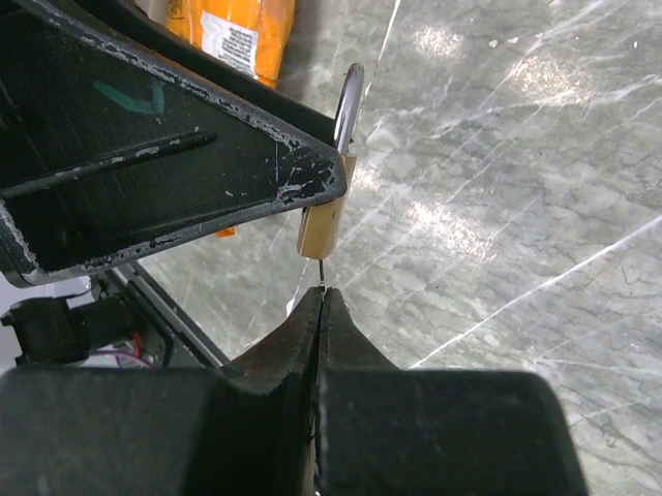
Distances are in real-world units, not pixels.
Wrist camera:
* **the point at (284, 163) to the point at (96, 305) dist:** 0.524 meters
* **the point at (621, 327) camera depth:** 0.213 meters
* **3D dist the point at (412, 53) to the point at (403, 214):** 0.103 meters
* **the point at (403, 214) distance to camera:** 0.280 meters
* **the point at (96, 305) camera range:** 0.523 meters
